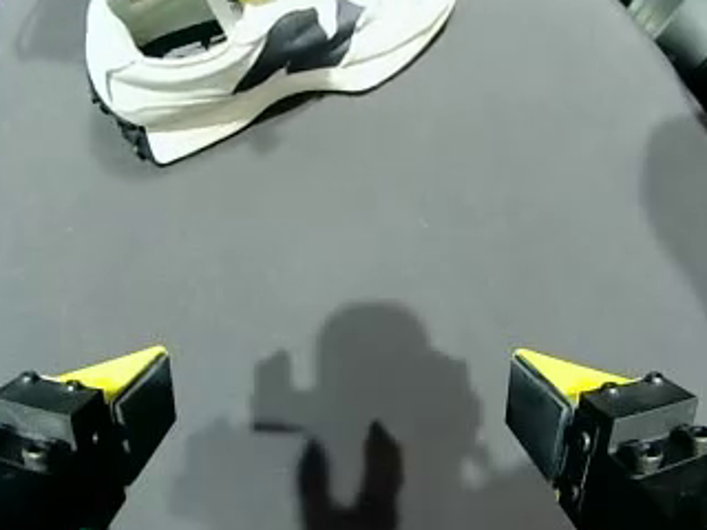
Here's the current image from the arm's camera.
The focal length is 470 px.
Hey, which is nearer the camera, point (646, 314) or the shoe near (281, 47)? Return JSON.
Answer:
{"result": "shoe near (281, 47)"}
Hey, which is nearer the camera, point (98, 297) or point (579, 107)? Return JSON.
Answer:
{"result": "point (98, 297)"}
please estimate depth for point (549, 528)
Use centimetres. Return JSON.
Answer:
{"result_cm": 26.4}
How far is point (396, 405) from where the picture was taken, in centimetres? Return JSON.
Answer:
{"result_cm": 28.1}
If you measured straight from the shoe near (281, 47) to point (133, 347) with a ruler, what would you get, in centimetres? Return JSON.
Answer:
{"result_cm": 21.4}
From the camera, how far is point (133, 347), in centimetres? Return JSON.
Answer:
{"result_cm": 28.0}
